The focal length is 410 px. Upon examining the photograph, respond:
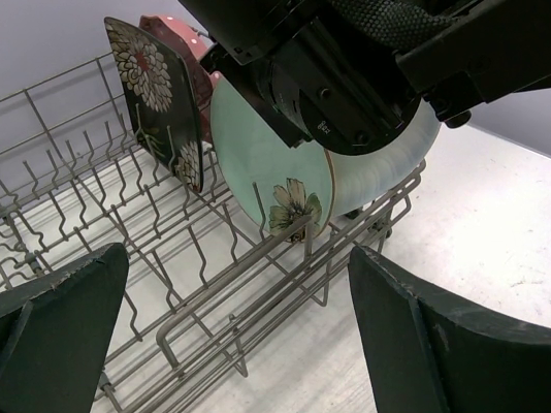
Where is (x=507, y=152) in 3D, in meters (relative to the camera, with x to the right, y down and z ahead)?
(0.348, -0.081, 0.628)

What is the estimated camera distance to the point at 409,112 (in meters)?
0.184

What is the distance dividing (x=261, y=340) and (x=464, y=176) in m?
0.379

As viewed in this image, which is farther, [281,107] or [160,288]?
[160,288]

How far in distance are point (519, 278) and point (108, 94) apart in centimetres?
61.1

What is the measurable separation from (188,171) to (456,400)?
49.4 cm

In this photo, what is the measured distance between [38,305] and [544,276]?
53.9 cm

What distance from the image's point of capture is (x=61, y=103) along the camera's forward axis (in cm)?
56.9

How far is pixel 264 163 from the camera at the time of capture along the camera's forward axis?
462 millimetres

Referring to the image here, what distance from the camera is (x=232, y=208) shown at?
0.556 metres

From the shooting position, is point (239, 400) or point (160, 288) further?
point (160, 288)

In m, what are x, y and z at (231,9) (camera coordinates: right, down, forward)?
(-0.017, -0.075, 0.154)

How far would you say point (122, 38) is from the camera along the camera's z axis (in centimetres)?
50.2

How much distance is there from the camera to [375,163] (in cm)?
39.2

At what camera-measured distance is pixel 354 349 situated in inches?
16.98

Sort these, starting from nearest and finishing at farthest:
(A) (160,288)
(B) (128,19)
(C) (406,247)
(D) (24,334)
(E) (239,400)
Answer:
(D) (24,334)
(E) (239,400)
(A) (160,288)
(C) (406,247)
(B) (128,19)

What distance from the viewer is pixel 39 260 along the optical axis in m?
0.503
